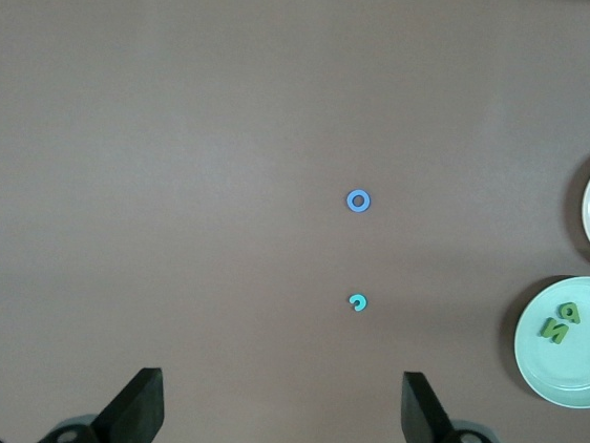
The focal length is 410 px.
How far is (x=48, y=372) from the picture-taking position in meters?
0.659

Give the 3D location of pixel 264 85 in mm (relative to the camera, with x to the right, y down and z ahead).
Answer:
(-45, -202, 614)

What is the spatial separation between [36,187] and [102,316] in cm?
22.6

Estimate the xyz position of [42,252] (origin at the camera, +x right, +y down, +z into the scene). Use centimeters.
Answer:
(-39.8, 4.9, 65.0)

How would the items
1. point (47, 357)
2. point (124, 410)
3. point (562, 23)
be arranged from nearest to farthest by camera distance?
point (124, 410) → point (562, 23) → point (47, 357)

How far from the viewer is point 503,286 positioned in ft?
1.970

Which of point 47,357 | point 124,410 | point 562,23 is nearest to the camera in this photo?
point 124,410

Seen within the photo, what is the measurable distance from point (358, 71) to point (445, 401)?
52.1 centimetres

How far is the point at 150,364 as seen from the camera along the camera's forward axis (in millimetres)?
646

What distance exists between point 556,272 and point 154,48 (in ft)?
2.271

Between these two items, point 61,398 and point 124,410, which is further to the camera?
point 61,398

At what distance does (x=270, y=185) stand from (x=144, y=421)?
0.502 m

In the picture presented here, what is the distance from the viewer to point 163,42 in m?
0.622

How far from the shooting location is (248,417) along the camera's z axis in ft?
2.094

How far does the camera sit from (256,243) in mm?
625

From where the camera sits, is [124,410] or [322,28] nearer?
[124,410]

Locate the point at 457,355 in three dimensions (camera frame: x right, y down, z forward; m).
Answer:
(0.251, 0.207, 0.610)

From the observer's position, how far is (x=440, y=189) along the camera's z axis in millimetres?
601

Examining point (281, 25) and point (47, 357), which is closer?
point (281, 25)

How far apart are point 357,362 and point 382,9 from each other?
53.0 centimetres

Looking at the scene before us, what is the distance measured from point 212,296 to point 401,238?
30.4 centimetres

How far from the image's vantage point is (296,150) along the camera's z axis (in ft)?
2.017

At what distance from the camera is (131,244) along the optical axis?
639mm
